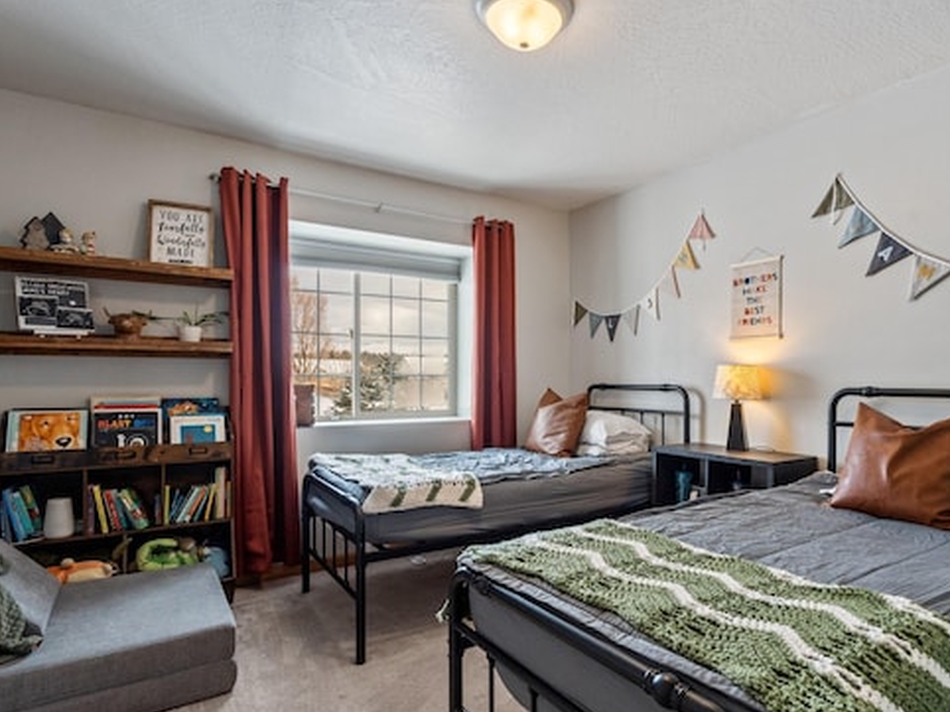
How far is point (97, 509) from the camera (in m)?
2.715
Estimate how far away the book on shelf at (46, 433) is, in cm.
267.8
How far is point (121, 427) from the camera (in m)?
2.834
